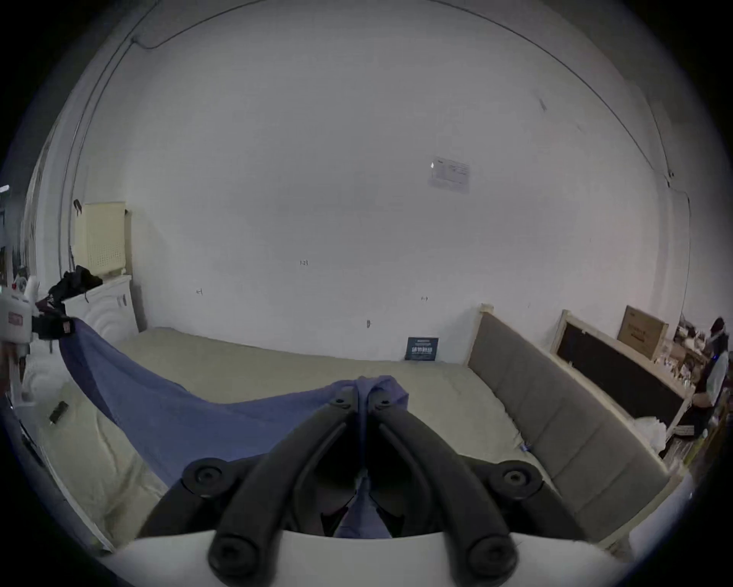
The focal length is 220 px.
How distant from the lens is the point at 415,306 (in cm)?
110.4

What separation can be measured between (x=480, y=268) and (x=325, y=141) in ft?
3.38

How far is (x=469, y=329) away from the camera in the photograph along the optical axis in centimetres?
115.9

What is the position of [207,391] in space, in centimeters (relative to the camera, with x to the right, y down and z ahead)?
(-63.7, 38.9, 65.7)

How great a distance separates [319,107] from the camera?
0.80 meters

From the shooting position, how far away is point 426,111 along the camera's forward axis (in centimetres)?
83.1

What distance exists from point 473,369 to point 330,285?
86.2 centimetres

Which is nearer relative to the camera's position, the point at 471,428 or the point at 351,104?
the point at 471,428

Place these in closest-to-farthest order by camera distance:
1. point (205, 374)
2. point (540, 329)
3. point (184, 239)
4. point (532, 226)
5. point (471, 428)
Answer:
point (471, 428) → point (205, 374) → point (184, 239) → point (532, 226) → point (540, 329)

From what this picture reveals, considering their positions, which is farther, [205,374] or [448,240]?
[448,240]

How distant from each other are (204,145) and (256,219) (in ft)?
2.00

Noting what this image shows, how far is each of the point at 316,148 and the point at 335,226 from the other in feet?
1.32

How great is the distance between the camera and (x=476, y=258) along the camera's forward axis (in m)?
1.05

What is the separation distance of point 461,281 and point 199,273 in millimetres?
1455

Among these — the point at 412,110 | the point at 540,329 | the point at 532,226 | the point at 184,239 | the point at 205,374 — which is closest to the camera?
the point at 205,374

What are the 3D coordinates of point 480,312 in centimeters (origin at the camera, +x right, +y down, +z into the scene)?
(62.1, 10.1, 107.9)

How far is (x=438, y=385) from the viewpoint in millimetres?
913

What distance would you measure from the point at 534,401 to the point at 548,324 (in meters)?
1.00

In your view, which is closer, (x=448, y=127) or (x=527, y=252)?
(x=448, y=127)

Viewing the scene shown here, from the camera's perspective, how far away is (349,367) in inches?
40.50

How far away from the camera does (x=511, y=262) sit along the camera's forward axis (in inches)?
42.16

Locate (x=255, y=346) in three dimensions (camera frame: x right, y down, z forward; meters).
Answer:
(-0.622, 0.295, 1.097)

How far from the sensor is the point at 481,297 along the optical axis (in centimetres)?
111.4
